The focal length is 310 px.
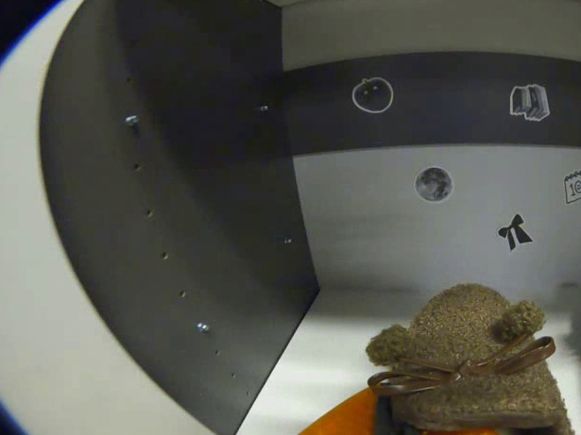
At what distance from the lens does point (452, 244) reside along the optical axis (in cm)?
30.3

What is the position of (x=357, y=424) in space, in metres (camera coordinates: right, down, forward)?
(0.018, 0.091, 0.090)

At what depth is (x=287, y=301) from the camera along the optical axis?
32.6cm

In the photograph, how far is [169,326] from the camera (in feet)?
0.571

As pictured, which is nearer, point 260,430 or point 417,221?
point 260,430

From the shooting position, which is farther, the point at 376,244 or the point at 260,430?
the point at 376,244

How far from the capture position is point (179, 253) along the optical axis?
0.637 feet

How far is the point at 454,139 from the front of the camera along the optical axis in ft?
0.863

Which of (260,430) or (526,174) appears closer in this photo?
(260,430)

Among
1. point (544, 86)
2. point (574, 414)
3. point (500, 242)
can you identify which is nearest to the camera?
point (574, 414)

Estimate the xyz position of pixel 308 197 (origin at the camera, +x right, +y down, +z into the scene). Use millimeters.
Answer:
(21, -27, 360)

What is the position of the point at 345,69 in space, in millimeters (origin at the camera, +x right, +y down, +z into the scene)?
(44, -180, 286)

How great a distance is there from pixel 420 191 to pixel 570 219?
183 mm

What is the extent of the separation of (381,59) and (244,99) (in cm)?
14.5

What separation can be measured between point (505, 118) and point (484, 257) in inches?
7.22

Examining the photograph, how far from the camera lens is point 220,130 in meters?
0.236

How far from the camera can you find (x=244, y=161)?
26.8cm

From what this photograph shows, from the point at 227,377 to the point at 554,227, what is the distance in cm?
37.5

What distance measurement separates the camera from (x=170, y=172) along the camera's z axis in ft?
0.621

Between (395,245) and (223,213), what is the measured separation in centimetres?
20.3

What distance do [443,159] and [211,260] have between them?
0.244 m

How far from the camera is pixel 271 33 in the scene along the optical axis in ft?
0.931

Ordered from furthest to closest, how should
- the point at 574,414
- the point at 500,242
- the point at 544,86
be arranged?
the point at 500,242, the point at 544,86, the point at 574,414
